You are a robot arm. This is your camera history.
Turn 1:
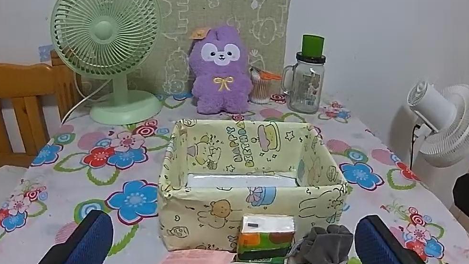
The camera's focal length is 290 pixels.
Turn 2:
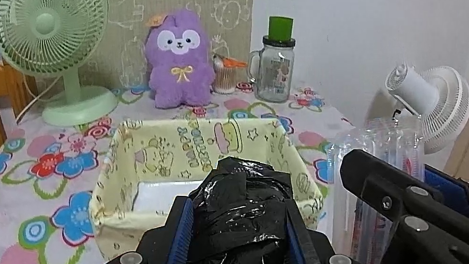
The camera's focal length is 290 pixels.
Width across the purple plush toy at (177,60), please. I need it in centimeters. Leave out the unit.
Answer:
13.6
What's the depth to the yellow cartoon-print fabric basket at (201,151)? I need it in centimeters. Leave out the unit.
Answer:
35.6
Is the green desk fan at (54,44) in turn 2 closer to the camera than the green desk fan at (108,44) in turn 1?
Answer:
yes
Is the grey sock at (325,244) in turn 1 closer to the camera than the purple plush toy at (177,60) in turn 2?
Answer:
yes
